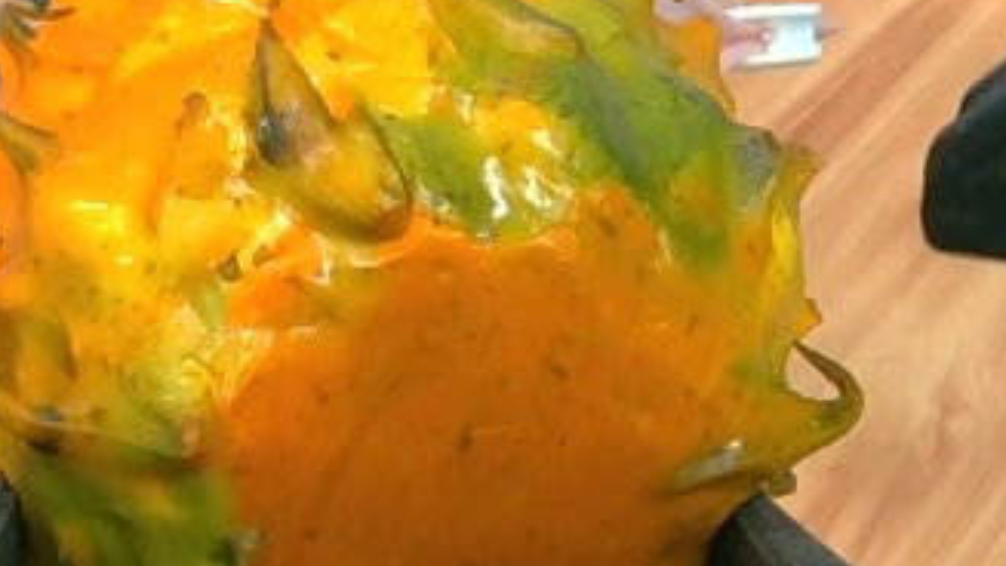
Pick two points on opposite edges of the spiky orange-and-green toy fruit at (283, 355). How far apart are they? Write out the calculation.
True size ≈ 7.7 cm
Edge pixels: (26, 516), (721, 84)
Apparent size = √((721 - 26)² + (516 - 84)²) = 818 px
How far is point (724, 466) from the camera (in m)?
0.123
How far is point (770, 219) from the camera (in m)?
0.125
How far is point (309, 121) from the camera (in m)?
0.109
